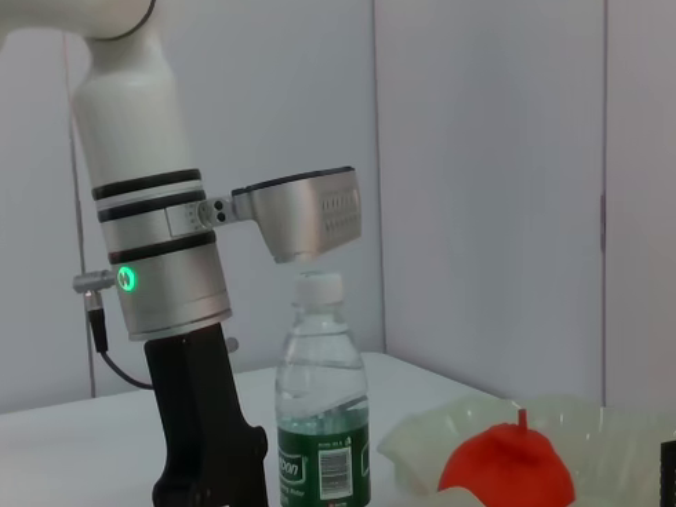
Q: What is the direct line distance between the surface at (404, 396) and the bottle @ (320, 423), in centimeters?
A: 37.4
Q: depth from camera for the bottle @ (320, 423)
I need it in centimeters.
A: 52.0
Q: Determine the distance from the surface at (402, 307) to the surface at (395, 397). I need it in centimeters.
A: 19.2
